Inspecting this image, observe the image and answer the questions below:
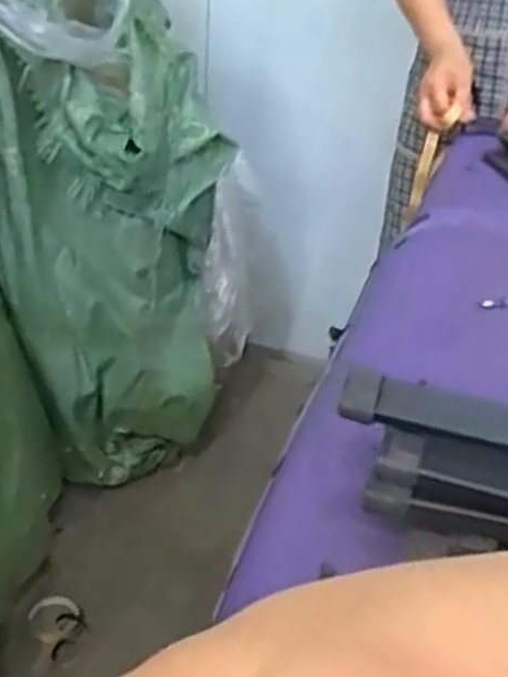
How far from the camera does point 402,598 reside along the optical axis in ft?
0.807

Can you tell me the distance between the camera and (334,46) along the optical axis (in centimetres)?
195.2

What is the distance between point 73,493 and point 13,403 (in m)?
0.384

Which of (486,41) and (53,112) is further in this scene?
(53,112)

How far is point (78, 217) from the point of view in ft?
4.825

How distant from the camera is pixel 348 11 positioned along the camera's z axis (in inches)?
75.48

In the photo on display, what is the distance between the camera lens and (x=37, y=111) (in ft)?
4.367

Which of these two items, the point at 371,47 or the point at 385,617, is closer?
the point at 385,617

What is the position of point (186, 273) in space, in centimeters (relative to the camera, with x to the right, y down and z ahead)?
(-14.3, -13.7, 171.3)

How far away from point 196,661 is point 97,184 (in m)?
1.271

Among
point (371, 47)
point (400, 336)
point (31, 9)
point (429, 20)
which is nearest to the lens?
point (400, 336)

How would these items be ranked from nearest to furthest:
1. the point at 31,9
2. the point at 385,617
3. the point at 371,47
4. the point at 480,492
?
the point at 385,617 → the point at 480,492 → the point at 31,9 → the point at 371,47

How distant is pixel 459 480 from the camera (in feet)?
1.179

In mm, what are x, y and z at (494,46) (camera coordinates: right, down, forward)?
(351, -429, 1207)

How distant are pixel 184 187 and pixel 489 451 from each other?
1.243 metres

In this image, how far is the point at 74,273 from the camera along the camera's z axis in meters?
1.522

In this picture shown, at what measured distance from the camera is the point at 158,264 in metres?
1.578

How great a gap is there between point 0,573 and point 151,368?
1.567 feet

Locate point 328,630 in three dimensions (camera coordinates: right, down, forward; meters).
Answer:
(0.021, 0.083, 0.234)

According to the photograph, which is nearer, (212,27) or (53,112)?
(53,112)

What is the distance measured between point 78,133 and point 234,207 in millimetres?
530

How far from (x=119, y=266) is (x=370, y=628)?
1.403m

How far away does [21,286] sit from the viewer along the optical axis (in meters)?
1.501
